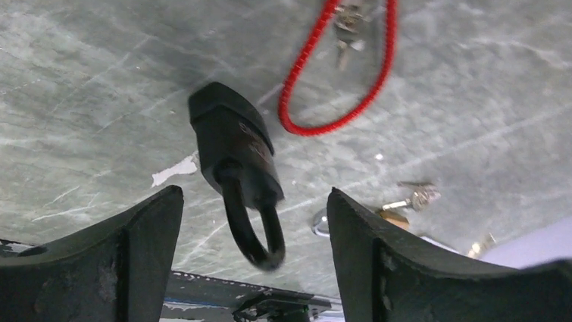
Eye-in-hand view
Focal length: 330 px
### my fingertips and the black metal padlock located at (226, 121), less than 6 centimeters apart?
Yes

